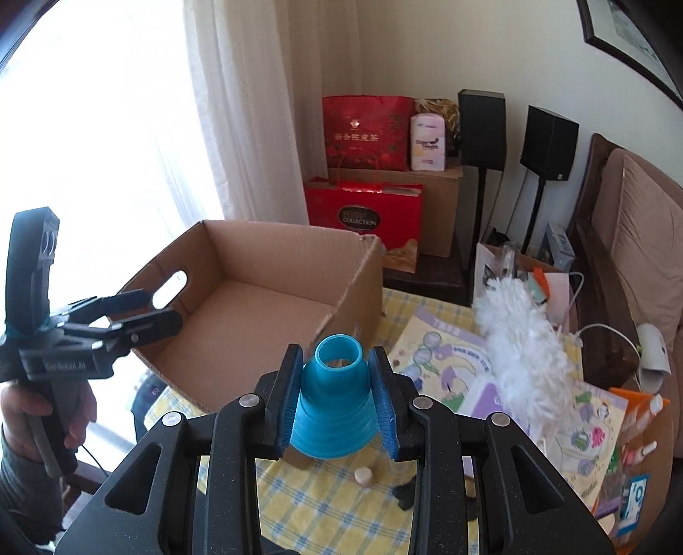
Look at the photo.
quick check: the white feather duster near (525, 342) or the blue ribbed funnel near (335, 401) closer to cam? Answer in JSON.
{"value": "blue ribbed funnel"}
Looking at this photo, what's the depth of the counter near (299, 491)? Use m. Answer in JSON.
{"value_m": 0.221}
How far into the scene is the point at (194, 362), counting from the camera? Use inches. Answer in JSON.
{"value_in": 14.6}
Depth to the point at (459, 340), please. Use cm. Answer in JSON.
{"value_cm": 27.1}
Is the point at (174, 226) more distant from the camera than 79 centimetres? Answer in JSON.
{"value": false}
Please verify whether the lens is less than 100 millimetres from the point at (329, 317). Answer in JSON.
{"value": false}
